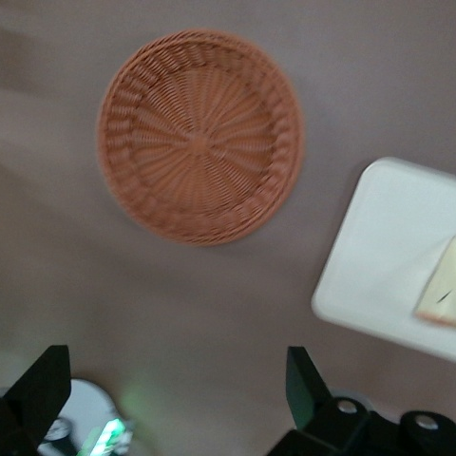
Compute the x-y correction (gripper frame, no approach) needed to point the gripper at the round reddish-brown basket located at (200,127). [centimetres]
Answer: 0.3 to the right, 14.3 up
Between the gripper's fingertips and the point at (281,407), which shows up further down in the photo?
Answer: the point at (281,407)
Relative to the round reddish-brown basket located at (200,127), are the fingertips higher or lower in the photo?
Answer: lower
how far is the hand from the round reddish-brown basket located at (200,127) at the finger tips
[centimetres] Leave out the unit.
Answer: 44.3
